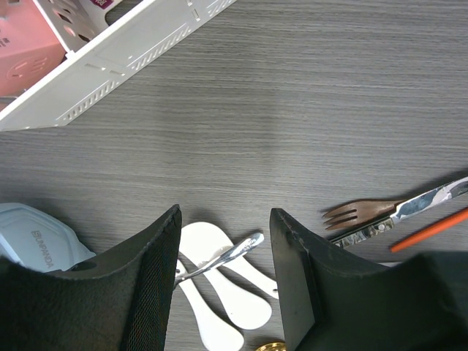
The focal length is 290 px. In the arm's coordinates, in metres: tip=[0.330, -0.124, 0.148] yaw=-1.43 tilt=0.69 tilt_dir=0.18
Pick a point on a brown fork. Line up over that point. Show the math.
Brown fork: at (358, 212)
Where the gripper would land: (234, 170)
Offset right in the picture ≈ 0.122 m
Offset up in the picture ≈ -0.040 m
Picture right, in the arm's axes = (cos(yaw), sin(yaw)) = (cos(-1.43), sin(-1.43)) = (0.140, -0.990)
Picture up, in the arm's axes = (-sin(yaw), cos(yaw)) = (0.990, 0.140)
Move = offset right × picture right + offset up × picture up = 0.122 × (0.140, -0.990) + (-0.040) × (0.990, 0.140) = (-0.023, -0.126) m
New position = tip + move = (0.330, -0.124) + (-0.023, -0.126) = (0.307, -0.250) m
Distance to move = √((-0.023)² + (-0.126)²) = 0.128 m
Lined up before the move (within 0.02 m)? 0.128 ≥ 0.02, so no
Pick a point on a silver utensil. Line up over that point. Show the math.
Silver utensil: at (254, 240)
Where the gripper would land: (234, 170)
Offset right in the picture ≈ 0.019 m
Offset up in the picture ≈ -0.070 m
Picture right, in the arm's axes = (cos(yaw), sin(yaw)) = (cos(-1.43), sin(-1.43)) = (0.140, -0.990)
Picture up, in the arm's axes = (-sin(yaw), cos(yaw)) = (0.990, 0.140)
Move = offset right × picture right + offset up × picture up = 0.019 × (0.140, -0.990) + (-0.070) × (0.990, 0.140) = (-0.067, -0.029) m
New position = tip + move = (0.330, -0.124) + (-0.067, -0.029) = (0.263, -0.153) m
Distance to move = √((-0.067)² + (-0.029)²) = 0.073 m
Lined up before the move (within 0.02 m)? 0.073 ≥ 0.02, so no
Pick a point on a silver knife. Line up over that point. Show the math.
Silver knife: at (447, 191)
Where the gripper would land: (234, 170)
Offset right in the picture ≈ 0.200 m
Offset up in the picture ≈ -0.017 m
Picture right, in the arm's axes = (cos(yaw), sin(yaw)) = (cos(-1.43), sin(-1.43)) = (0.140, -0.990)
Picture up, in the arm's axes = (-sin(yaw), cos(yaw)) = (0.990, 0.140)
Move = offset right × picture right + offset up × picture up = 0.200 × (0.140, -0.990) + (-0.017) × (0.990, 0.140) = (0.011, -0.200) m
New position = tip + move = (0.330, -0.124) + (0.011, -0.200) = (0.341, -0.324) m
Distance to move = √(0.011² + (-0.200)²) = 0.200 m
Lined up before the move (within 0.02 m)? 0.200 ≥ 0.02, so no
